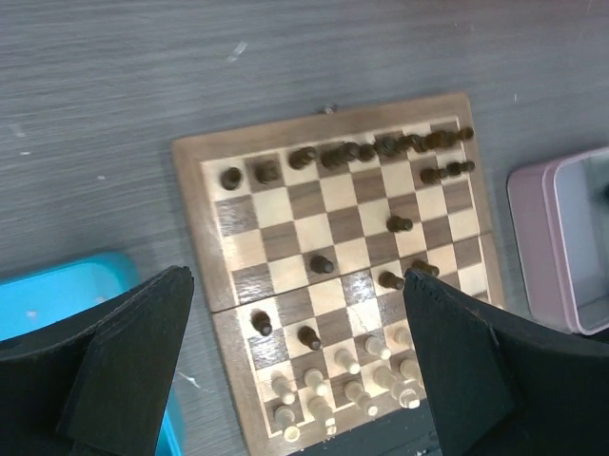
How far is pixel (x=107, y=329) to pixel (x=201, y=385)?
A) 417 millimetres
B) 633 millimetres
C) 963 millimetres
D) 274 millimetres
D
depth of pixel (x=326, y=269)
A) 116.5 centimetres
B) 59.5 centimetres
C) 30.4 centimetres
C
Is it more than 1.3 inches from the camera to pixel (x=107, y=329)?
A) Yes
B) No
A
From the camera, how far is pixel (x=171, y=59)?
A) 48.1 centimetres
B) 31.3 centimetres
B
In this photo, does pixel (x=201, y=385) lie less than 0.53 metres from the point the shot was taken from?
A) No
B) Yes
B
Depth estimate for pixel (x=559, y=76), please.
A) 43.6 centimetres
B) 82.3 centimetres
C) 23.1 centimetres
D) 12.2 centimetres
A
